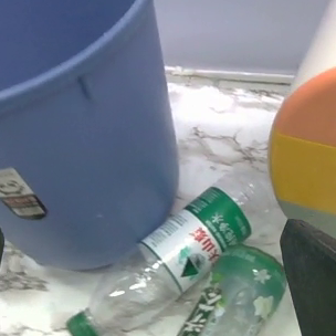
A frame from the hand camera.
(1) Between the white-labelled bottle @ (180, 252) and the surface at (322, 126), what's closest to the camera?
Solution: the surface at (322, 126)
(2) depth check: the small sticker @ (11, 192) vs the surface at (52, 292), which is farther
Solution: the surface at (52, 292)
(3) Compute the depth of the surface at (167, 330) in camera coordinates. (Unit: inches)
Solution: 17.9 inches
